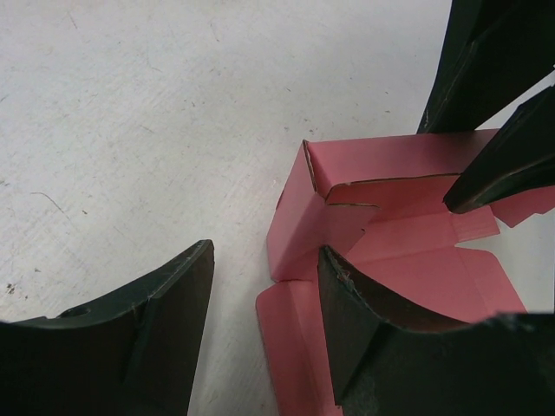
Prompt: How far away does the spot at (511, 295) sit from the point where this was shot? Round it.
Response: 20 centimetres.

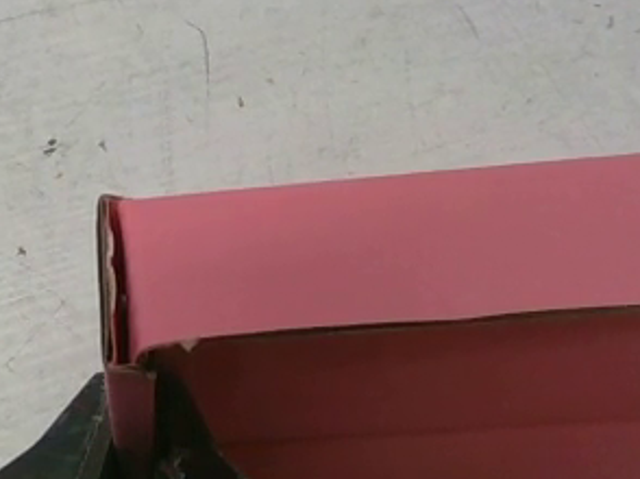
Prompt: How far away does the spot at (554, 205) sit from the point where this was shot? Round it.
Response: 11 centimetres.

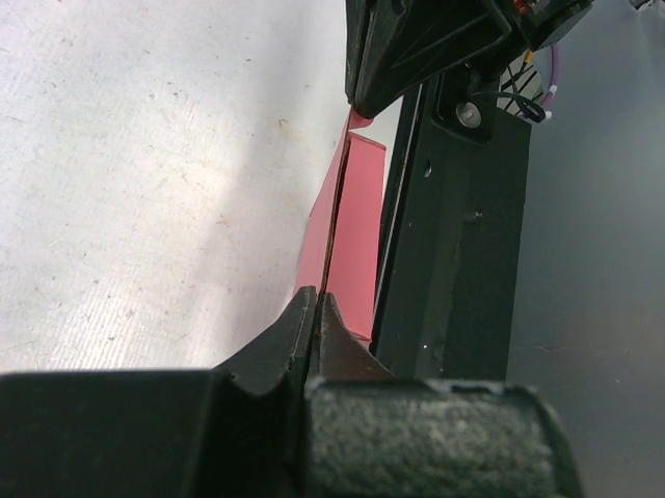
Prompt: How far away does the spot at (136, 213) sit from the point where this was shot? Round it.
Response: 29 centimetres.

